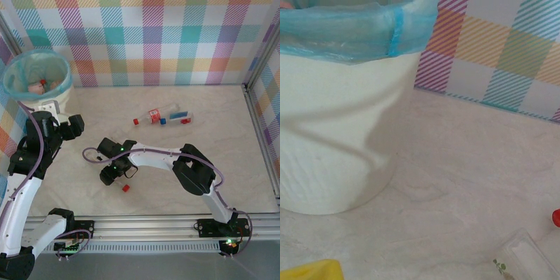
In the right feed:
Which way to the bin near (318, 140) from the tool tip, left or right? left
